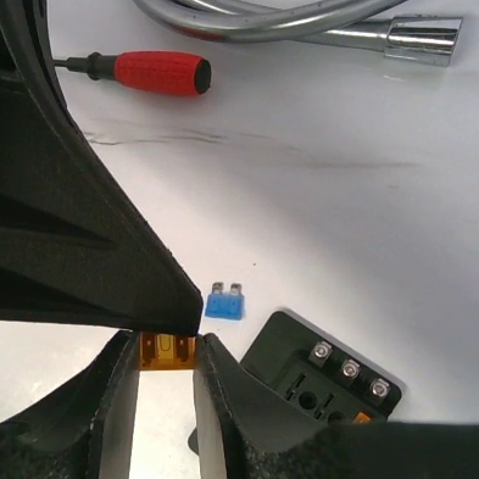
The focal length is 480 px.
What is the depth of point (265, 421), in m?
0.079
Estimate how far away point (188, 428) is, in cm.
25.2
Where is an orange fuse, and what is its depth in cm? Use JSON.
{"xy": [170, 351], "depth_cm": 14.8}
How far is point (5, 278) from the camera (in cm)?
13.5
